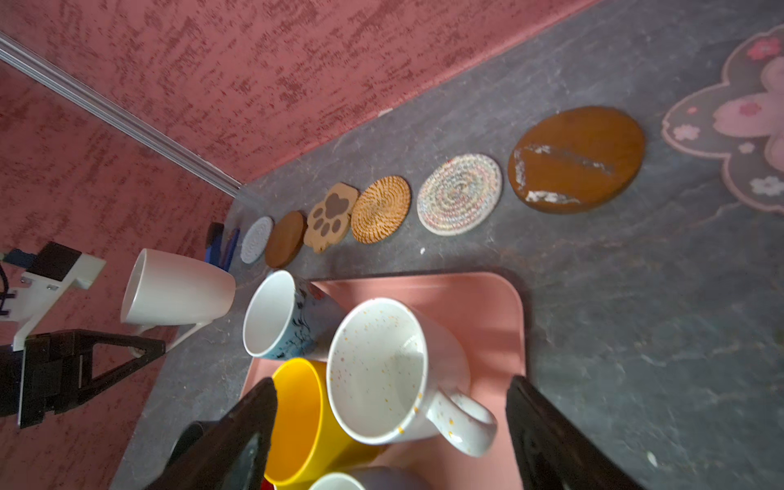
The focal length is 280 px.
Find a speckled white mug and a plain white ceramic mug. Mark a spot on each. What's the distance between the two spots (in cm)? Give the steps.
Speckled white mug: at (381, 370), depth ≈ 26.2 cm
Plain white ceramic mug: at (177, 289), depth ≈ 32.3 cm
Difference in the image plane ≈ 24.8 cm
Depth difference = 32.3 - 26.2 = 6.1 cm
Straight-line distance = √(difference in the image plane² + depth difference²) = √(24.8² + 6.1²) = 25.5 cm
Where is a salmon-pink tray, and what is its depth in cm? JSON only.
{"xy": [467, 292], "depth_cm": 27.6}
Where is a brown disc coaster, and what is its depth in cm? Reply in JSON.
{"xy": [287, 240], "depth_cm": 51.2}
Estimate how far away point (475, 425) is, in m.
0.15
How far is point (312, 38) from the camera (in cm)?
44.8
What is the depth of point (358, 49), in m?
0.45
